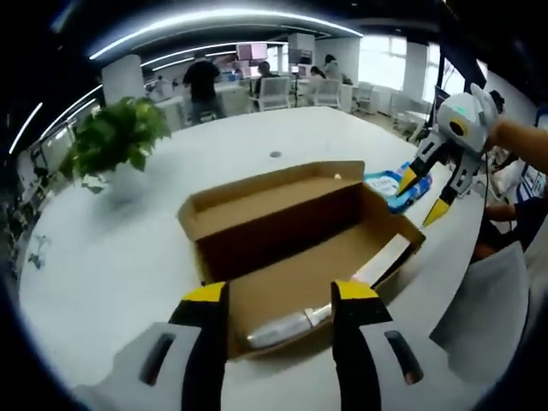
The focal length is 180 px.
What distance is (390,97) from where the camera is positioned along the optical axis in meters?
3.59

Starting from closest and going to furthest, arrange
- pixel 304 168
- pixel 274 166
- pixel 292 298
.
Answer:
pixel 292 298 → pixel 304 168 → pixel 274 166

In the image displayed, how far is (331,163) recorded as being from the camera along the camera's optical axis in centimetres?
38.0

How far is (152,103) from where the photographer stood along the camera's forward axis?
38.4cm

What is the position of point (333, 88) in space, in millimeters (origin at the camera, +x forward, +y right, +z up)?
(2541, 900, 1963)

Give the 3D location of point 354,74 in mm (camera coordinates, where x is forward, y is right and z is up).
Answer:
(4102, 2241, 3890)

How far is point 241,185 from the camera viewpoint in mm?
372

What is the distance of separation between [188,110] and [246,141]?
241.6 cm

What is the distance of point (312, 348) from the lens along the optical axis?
0.18 meters

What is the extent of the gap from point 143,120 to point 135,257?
0.36m

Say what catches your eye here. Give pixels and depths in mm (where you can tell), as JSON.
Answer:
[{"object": "big white table", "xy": [128, 257]}, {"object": "blue wipes pack", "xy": [390, 184], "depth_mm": 378}]

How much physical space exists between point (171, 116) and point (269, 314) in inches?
121.24

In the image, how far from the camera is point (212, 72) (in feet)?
6.51

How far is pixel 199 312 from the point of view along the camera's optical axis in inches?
2.60

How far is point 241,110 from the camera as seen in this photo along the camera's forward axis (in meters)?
2.74

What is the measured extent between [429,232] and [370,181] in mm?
194

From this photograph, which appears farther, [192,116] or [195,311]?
[192,116]

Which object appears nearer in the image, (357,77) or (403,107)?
(403,107)
